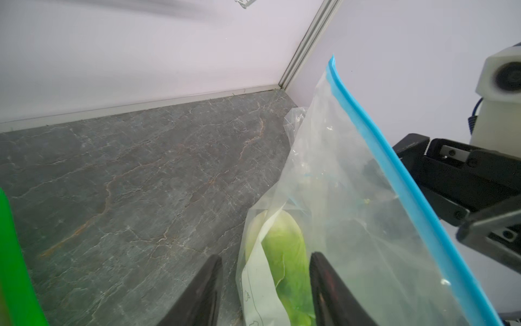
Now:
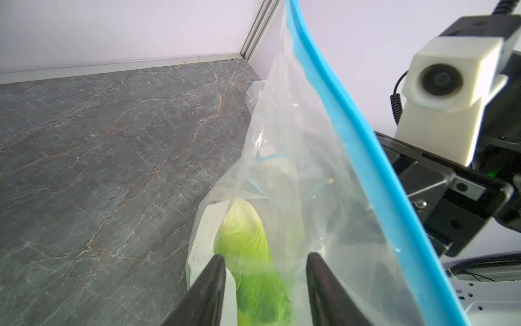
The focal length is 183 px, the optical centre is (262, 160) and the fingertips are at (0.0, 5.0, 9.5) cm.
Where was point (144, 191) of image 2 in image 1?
[203, 197]
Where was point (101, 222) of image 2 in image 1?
[173, 218]
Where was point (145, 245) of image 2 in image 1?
[203, 241]
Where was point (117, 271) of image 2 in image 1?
[183, 259]
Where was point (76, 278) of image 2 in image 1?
[156, 258]
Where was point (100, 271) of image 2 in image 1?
[172, 257]
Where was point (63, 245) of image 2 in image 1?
[149, 232]
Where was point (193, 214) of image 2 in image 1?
[240, 220]
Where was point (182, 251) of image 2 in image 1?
[230, 251]
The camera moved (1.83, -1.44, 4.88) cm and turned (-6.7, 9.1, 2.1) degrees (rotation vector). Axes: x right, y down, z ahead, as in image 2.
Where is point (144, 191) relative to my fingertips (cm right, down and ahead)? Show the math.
In image 1: (203, 197)
Lens distortion: small
Corrected for the turn = (203, 197) rotated by (6.7, -9.1, -2.1) degrees = (171, 180)
Shift in x = 171 - 144 = 27 px
Pixels from centre = 171 - 262 = -91 px
Depth = (focal length * move right - pixels from centre * move ahead) / shift = (183 * 1.83 - (-91) * 4.88) / 27 = (334.89 - (-444.08)) / 27 = 778.97 / 27 = 28.9 cm
Right of the camera ≈ -18.8 cm
Down from the camera ≈ 4.5 cm
From the fingertips = (right, down, depth) - fingertips = (-18.8, 4.5, 28.9) - (0.0, 5.0, 9.5) = (-18.8, -0.5, 19.4) cm
Between the fingers? no
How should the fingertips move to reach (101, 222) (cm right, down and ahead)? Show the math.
In image 1: (173, 218)
Lens distortion: small
Corrected for the turn = (173, 218) rotated by (6.7, -9.1, -2.1) degrees = (139, 203)
Shift in x = 139 - 101 = 38 px
Pixels from centre = 139 - 262 = -123 px
Depth = (focal length * move right - pixels from centre * move ahead) / shift = (183 * 1.83 - (-123) * 4.88) / 38 = (334.89 - (-600.24)) / 38 = 935.13 / 38 = 24.6 cm
Right of the camera ≈ -21.8 cm
Down from the camera ≈ 7.8 cm
From the fingertips = (right, down, depth) - fingertips = (-21.8, 7.8, 24.6) - (0.0, 5.0, 9.5) = (-21.8, 2.8, 15.1) cm
Between the fingers? no
